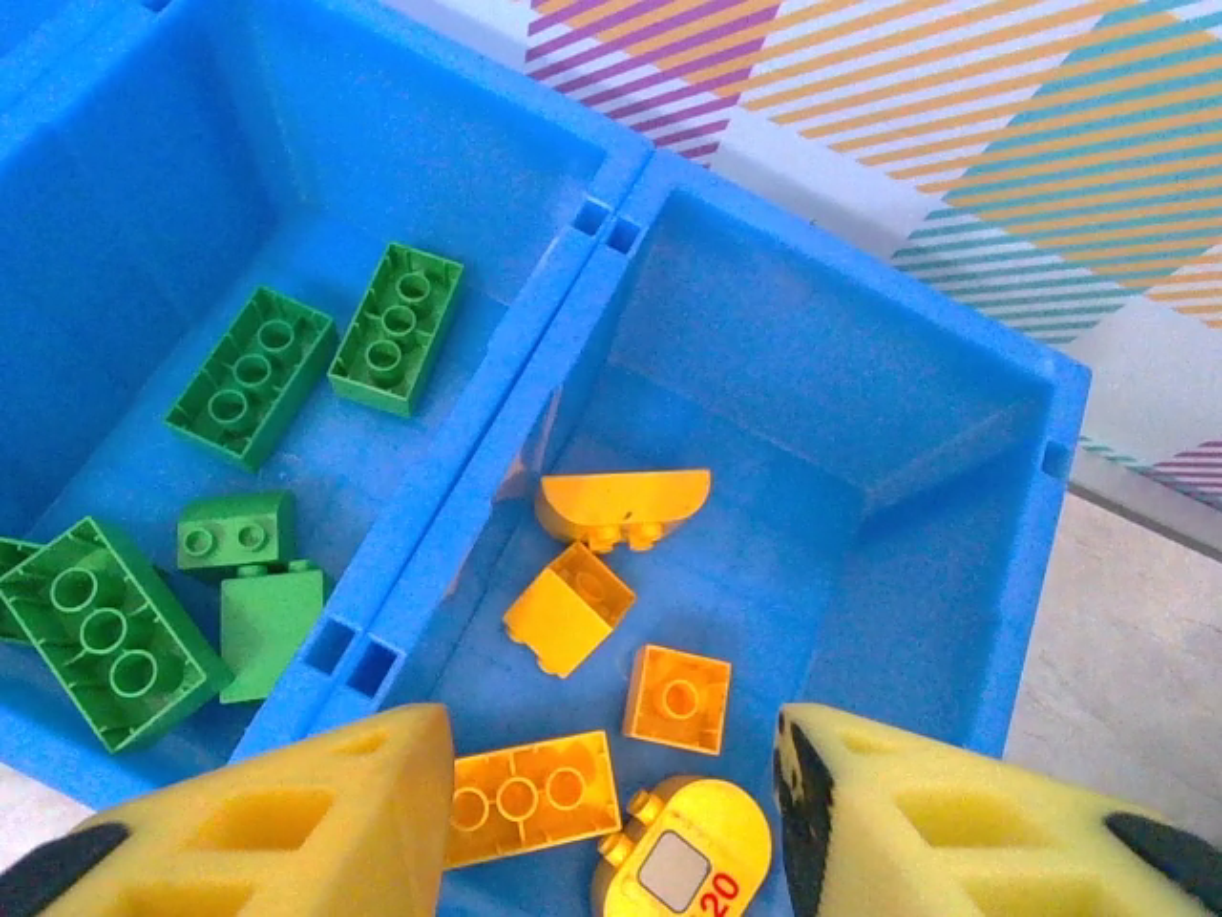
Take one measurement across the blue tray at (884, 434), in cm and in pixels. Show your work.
Real span ≈ 15.2 cm
Opposite edges: (485, 437), (1011, 710)
Span in pixels = √((1011 − 485)² + (710 − 437)²) = 593 px
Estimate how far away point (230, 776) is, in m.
0.072
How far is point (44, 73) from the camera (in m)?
0.202
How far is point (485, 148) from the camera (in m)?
0.246
